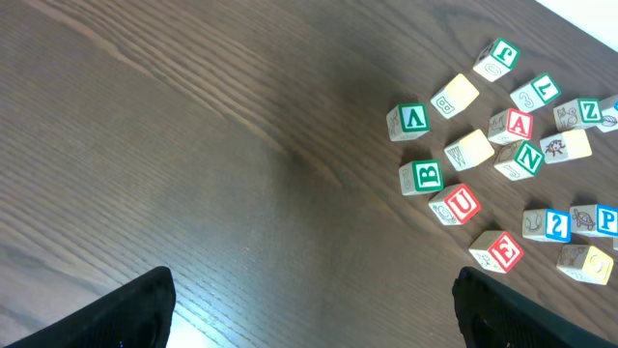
Give the horizontal offset in the image from the fingertips to the separate green-bordered cube at (421, 180). Reply in plain English. Something like 10.7 centimeters to the right.
Give the horizontal offset in the image from the fingertips to the wooden letter block at (496, 250). Reply in plain English. Something like 18.1 centimeters to the right.
Give the horizontal offset in the image from the fingertips to the red-bordered cube at (456, 206). Reply in plain English. Something like 14.1 centimeters to the right.
The separate green-bordered cube at (421, 180): how far in front of the fingers, along the direction the hand points? Reply in plain English. I'd say 20.0 centimeters.
